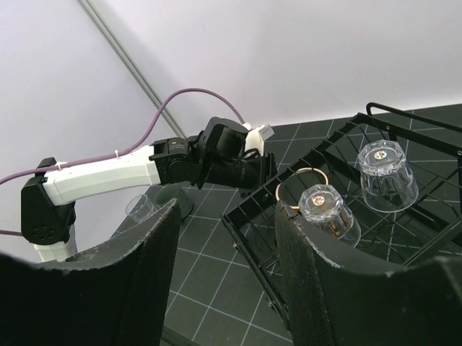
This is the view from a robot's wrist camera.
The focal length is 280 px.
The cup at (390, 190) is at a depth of 32.8 cm.
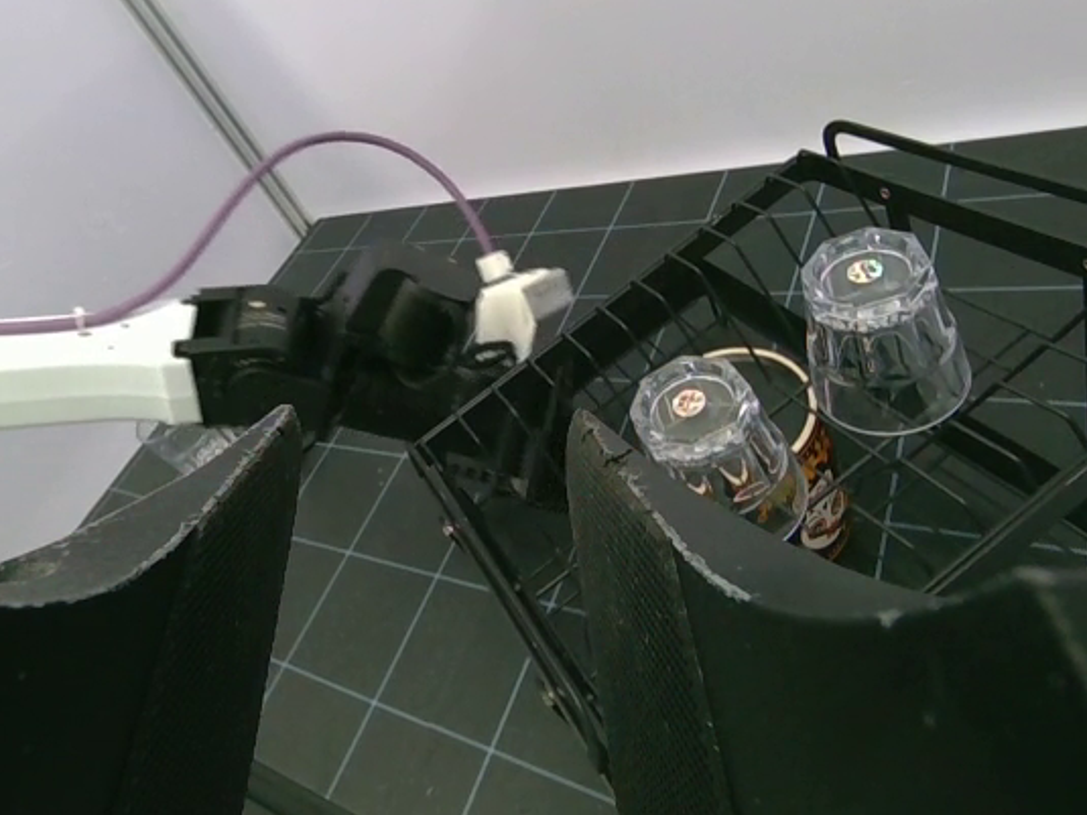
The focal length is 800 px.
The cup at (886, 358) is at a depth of 31.9 cm.
